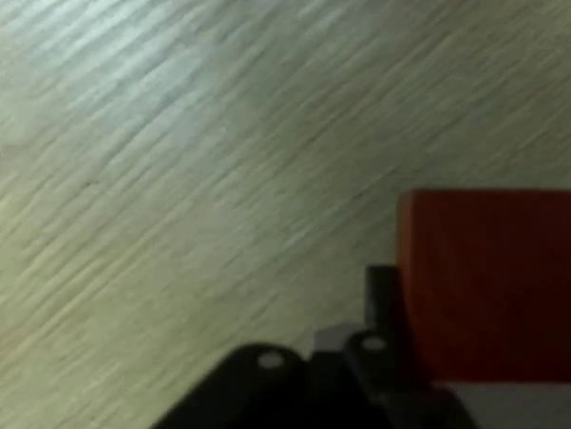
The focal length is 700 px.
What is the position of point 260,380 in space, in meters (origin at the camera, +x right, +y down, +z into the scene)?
(-0.004, 0.027, 0.112)

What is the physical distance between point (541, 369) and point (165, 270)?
114 millimetres

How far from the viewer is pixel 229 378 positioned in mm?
113

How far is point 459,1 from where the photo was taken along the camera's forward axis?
0.205 meters

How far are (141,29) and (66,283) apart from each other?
76mm

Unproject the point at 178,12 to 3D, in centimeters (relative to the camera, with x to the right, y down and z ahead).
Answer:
(-3.0, -5.7, 20.4)

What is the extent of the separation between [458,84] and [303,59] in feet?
0.152

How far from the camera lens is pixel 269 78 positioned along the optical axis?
20.6 centimetres

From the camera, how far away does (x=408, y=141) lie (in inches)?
8.14

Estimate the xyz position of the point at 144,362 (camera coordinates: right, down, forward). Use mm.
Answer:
(-42, 44, 210)

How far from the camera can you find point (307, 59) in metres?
0.205

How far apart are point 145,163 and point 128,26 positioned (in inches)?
1.52

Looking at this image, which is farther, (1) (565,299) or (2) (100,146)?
(2) (100,146)

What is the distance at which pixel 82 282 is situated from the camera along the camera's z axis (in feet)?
0.683

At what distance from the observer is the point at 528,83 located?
0.207 metres

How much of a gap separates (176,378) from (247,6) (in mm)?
111

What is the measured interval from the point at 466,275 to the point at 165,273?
10.0 cm

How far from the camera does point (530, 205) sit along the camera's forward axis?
13.9cm

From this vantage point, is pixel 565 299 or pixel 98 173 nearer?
pixel 565 299

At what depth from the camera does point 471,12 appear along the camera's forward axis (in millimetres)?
205
